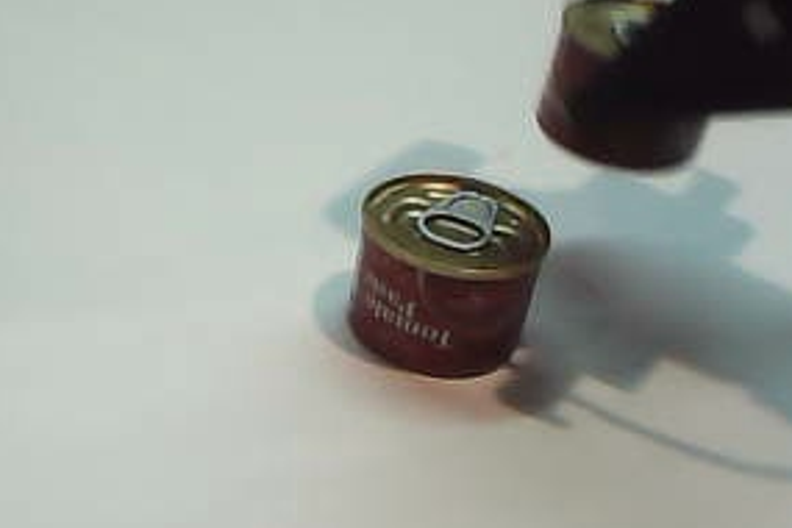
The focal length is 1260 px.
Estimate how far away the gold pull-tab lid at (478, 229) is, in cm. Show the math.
Actual size ≈ 5.4 cm
Endpoints: (361, 208), (547, 242)
Apparent size = sqrt((547 - 361)^2 + (242 - 208)^2) = 189 px
Depth = focal length * actual size / apparent size = 1260 * 5.4 / 189 = 36.0 cm
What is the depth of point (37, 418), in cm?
33.1
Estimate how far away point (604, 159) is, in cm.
38.4
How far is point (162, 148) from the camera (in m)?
0.458
